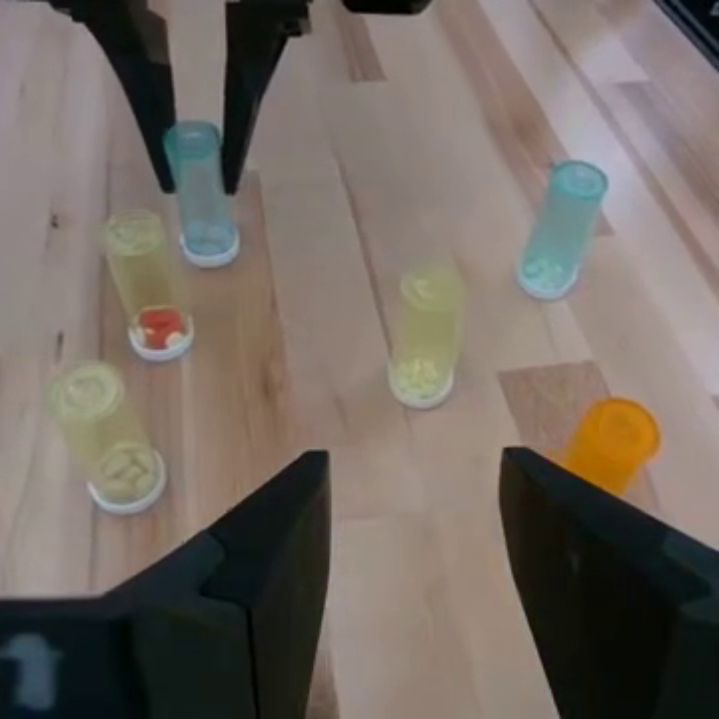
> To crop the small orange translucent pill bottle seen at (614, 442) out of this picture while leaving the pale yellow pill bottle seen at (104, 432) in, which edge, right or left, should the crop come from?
right
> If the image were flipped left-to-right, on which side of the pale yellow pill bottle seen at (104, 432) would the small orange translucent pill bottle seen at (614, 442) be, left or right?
left
